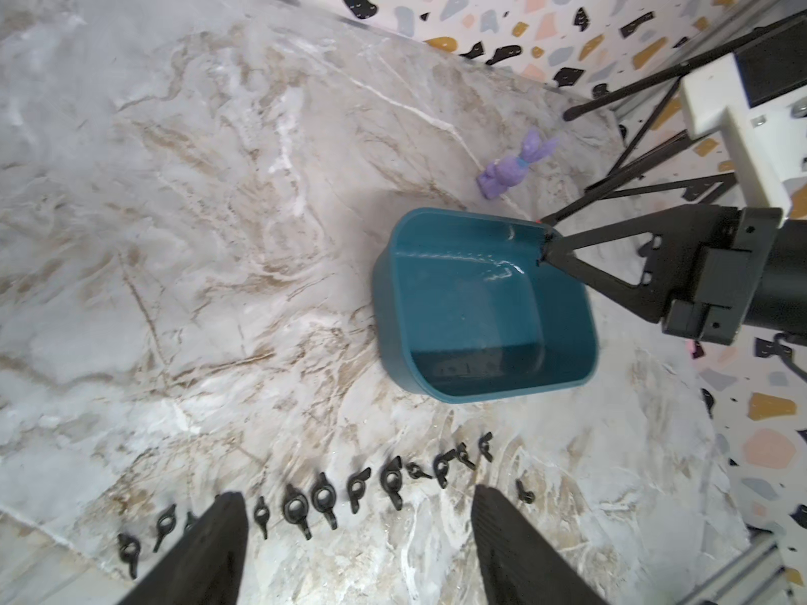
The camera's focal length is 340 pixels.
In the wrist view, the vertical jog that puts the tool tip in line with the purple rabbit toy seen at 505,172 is 1.9 inches up.
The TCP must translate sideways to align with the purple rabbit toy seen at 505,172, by 6.6 inches right.
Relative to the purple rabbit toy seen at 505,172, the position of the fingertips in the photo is lower.
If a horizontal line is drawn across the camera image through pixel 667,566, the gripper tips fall above it.
